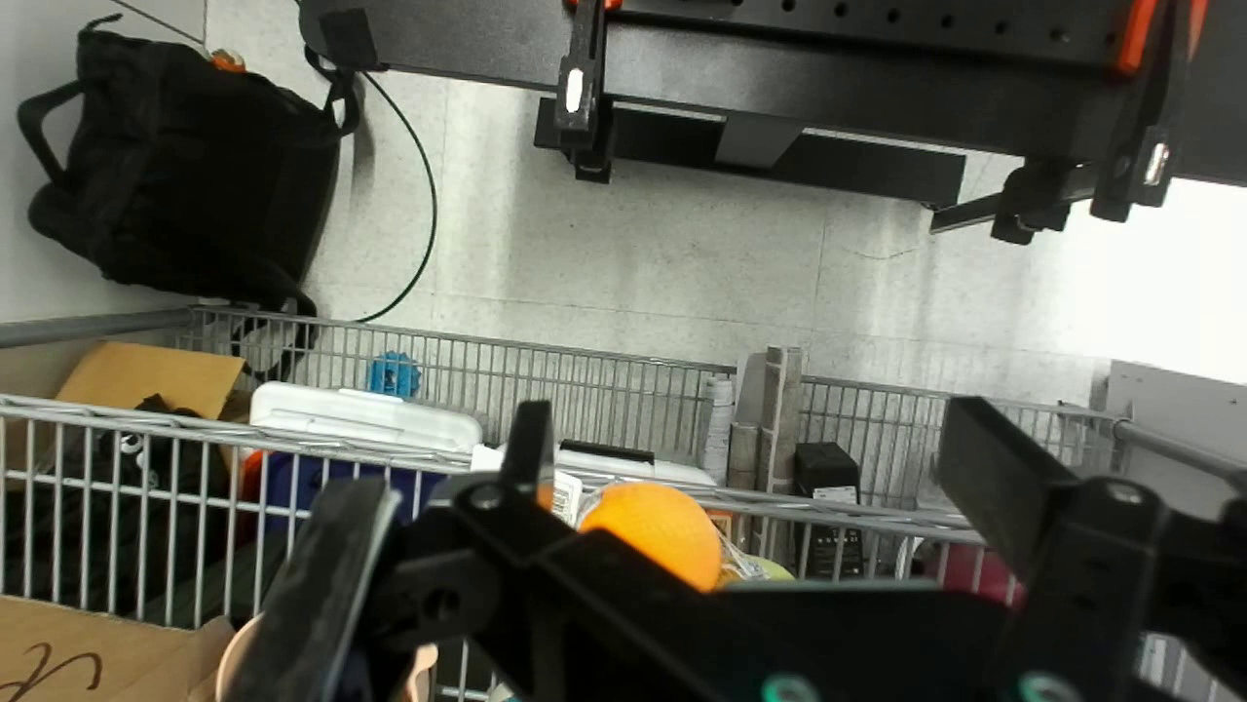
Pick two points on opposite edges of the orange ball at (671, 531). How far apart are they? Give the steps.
True span ≈ 7.2 cm
Edges: (600, 496), (721, 556)
Apparent span = √((721 − 600)² + (556 − 496)²) = 135 px
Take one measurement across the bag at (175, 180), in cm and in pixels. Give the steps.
True span ≈ 28.4 cm
Edges: (154, 287), (200, 54)
Apparent span = √((200 − 154)² + (287 − 54)²) = 237 px
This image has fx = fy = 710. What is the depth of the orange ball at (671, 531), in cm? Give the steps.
Depth = focal length × true span ÷ apparent span = 710 × 7.2 ÷ 135 = 37.9 cm
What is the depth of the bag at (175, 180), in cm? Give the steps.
Depth = focal length × true span ÷ apparent span = 710 × 28.4 ÷ 237 = 85.1 cm
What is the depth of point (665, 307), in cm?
114.4
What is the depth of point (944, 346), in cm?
110.3
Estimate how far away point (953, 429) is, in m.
0.156
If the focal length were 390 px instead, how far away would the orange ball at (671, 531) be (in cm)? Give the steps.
Depth = focal length × true span ÷ apparent span = 390 × 7.2 ÷ 135 = 20.8 cm
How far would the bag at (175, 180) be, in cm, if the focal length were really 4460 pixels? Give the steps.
Depth = focal length × true span ÷ apparent span = 4460 × 28.4 ÷ 237 = 534.4 cm
